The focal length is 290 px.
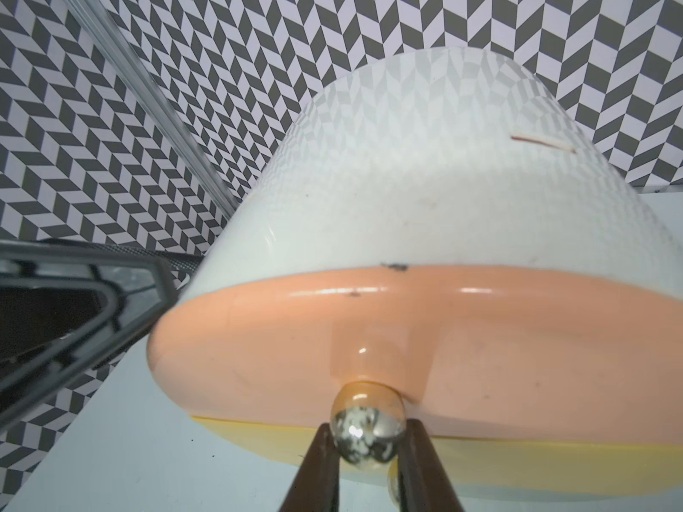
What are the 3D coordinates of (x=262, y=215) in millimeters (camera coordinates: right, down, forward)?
(-26, -12, 94)

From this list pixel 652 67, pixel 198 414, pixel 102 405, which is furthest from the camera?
pixel 102 405

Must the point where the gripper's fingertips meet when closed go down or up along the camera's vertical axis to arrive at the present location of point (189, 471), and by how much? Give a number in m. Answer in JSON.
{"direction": "down", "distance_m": 0.157}

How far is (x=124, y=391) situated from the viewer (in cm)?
40.8

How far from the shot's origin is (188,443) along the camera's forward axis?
31.3cm

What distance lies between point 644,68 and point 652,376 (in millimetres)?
390

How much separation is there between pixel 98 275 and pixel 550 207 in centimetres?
12.4

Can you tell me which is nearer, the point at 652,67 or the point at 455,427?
the point at 455,427

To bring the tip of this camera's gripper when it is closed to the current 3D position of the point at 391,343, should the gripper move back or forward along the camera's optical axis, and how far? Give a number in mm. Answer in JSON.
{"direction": "back", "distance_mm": 27}

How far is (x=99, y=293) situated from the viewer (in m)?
0.084

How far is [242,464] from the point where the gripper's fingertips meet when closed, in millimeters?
259

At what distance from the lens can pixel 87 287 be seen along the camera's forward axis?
8.2cm

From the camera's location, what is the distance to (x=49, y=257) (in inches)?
3.09

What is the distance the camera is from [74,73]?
448mm

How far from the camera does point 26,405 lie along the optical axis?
3.07 inches

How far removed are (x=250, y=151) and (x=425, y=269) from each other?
56.0cm

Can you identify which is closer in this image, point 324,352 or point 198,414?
point 324,352

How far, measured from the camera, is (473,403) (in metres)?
0.078

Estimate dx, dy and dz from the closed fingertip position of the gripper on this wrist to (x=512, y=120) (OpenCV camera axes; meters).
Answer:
(0.055, -0.099, 0.010)

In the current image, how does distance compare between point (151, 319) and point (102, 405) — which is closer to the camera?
point (151, 319)

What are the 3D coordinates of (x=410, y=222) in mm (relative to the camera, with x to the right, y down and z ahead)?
(17, -7, 69)

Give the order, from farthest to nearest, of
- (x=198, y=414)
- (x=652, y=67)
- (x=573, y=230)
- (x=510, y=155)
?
(x=652, y=67) → (x=198, y=414) → (x=510, y=155) → (x=573, y=230)

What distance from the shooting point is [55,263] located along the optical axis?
0.259 feet

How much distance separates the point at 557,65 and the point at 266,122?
0.404 metres

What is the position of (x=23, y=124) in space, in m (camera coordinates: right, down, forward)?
(-0.439, -0.169, 0.407)

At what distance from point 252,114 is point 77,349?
48.6cm

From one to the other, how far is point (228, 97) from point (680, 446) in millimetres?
579
